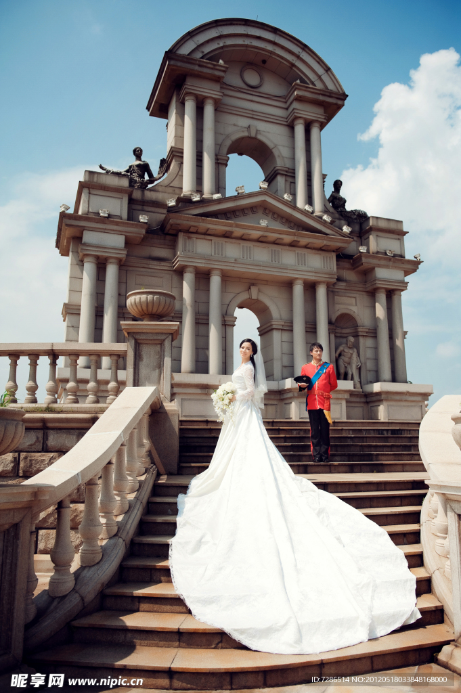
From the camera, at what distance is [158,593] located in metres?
4.19

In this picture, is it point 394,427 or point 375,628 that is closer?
point 375,628

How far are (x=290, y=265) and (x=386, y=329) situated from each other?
4413 mm

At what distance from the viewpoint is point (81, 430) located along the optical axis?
20.3ft

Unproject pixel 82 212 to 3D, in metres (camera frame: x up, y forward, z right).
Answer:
(4.01, 14.91, -4.40)

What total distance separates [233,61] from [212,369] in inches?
464

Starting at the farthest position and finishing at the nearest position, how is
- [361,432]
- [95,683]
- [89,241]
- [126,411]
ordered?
1. [89,241]
2. [361,432]
3. [126,411]
4. [95,683]

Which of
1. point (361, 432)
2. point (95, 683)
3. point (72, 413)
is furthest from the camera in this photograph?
point (361, 432)

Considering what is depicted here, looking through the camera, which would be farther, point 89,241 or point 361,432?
point 89,241

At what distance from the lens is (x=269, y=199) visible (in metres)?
16.2

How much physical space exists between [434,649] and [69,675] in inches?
110

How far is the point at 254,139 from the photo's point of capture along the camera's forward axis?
1833cm

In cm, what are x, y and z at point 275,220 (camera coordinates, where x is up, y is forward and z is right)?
(420, 1662, 151)

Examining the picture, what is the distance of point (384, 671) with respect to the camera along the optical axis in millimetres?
3684

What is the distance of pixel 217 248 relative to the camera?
15.6m

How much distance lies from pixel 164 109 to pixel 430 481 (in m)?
17.6

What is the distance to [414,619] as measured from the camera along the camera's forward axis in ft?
13.5

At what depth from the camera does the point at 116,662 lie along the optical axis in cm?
350

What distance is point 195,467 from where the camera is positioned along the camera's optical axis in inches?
282

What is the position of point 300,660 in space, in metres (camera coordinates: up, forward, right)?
(-2.18, 3.47, 0.49)

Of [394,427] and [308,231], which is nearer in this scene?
[394,427]

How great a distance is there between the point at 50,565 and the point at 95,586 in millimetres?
1623

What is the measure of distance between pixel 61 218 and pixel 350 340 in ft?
33.6
